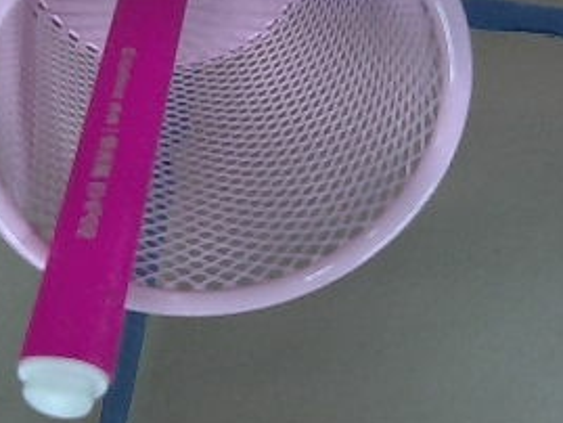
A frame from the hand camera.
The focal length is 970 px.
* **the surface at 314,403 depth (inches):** 14.4
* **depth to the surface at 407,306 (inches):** 13.6
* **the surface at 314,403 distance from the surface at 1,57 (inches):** 9.3
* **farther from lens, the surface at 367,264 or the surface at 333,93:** surface at 367,264
